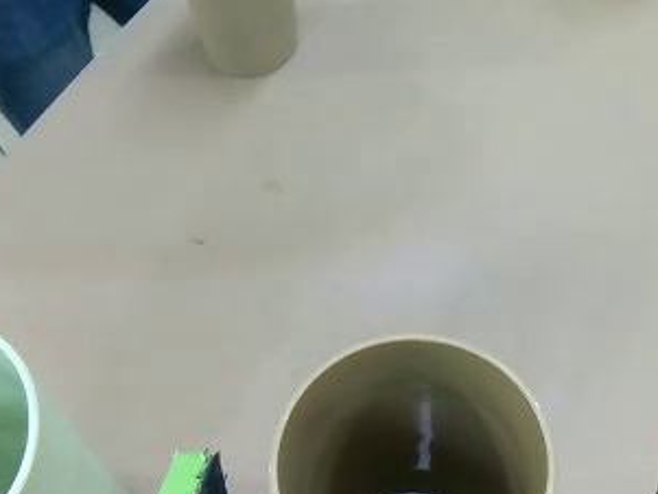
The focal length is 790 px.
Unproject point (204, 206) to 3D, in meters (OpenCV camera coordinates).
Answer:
(-0.078, -0.025, 0.490)

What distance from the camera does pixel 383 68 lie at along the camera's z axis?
0.540m

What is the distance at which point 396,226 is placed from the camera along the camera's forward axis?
46.9cm

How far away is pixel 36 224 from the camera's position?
1.621 feet

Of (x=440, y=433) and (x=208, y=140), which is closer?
(x=440, y=433)

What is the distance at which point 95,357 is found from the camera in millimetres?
439

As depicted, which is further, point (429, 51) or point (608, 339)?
point (429, 51)

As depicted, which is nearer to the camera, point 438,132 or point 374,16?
point 438,132

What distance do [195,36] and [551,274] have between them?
316 millimetres

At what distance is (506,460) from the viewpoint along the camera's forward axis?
0.280 m

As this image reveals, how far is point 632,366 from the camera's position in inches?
16.00

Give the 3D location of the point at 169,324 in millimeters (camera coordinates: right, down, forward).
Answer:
(-91, 45, 447)

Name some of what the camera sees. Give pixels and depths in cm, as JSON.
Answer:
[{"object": "counter", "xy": [604, 210], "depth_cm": 46.2}, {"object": "upright brown cup", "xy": [412, 475], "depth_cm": 34.9}]

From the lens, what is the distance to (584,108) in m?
0.506

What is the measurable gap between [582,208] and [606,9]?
7.52 inches

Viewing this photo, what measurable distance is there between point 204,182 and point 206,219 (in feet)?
0.095

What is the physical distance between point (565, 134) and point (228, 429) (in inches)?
11.05

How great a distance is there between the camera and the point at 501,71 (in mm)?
530
